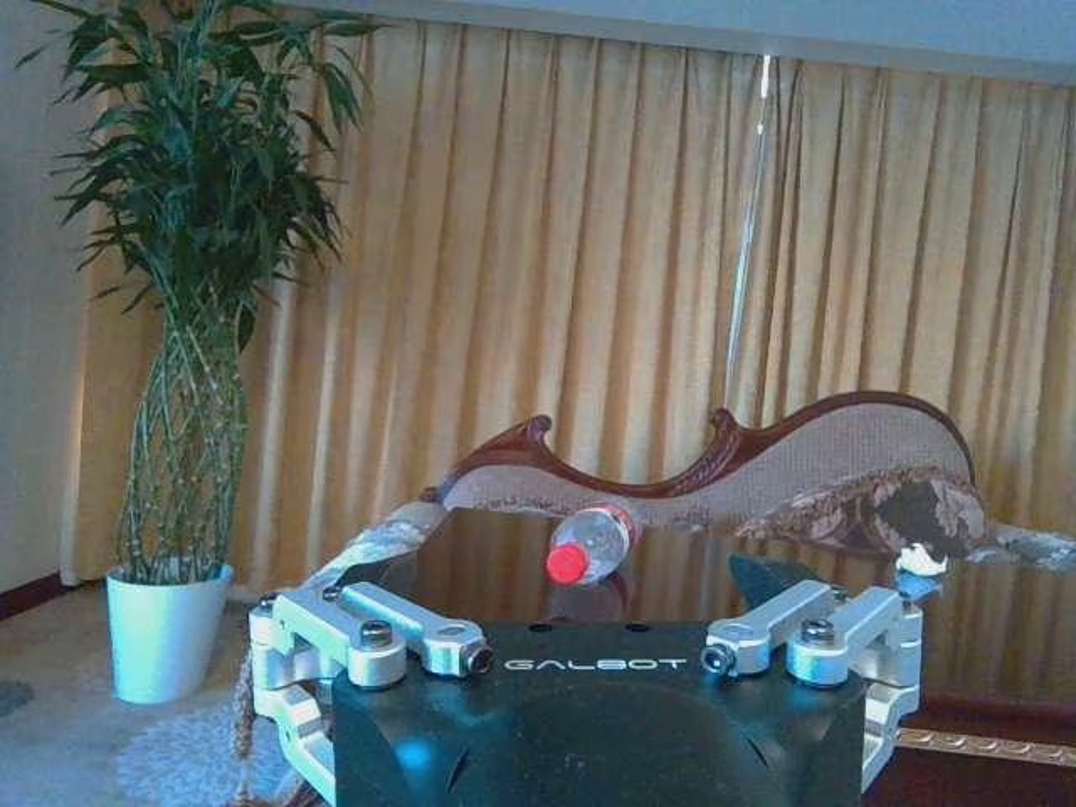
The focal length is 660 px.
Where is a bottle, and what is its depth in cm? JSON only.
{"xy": [592, 542], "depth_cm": 59.8}
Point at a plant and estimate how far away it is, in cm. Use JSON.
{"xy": [192, 167], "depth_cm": 175.0}
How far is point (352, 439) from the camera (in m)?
2.586
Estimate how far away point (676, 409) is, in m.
2.557
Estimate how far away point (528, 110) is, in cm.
254.8
